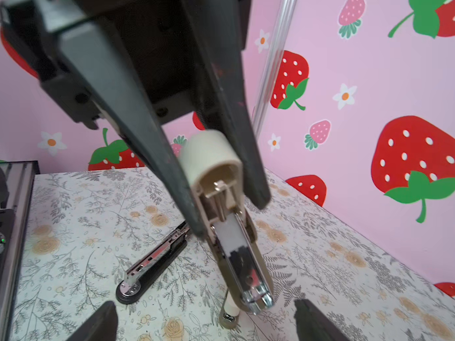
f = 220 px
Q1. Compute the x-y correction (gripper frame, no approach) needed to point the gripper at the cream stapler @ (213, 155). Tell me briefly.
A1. Move the gripper 0.1 inches right and 2.4 inches up.

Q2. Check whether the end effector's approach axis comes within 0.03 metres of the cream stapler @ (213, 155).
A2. no

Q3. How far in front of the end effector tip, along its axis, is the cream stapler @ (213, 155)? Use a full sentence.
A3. The forward offset of the cream stapler @ (213, 155) from the gripper's fingertips along the tool axis is 0.5 inches.

